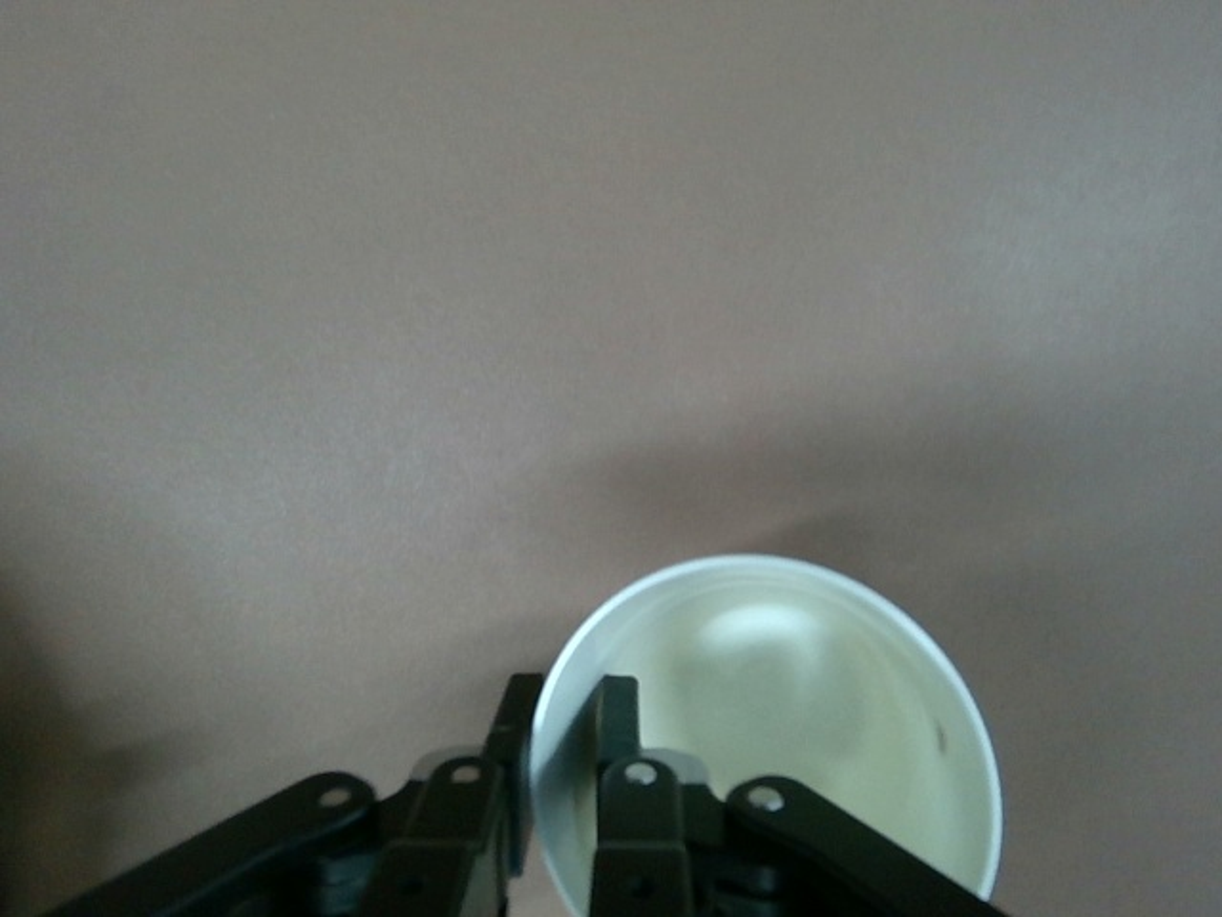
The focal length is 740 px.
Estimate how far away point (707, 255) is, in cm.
21.1
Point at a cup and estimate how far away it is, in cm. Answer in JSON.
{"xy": [802, 709], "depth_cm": 18.9}
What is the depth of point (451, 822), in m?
0.105
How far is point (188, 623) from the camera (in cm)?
21.4
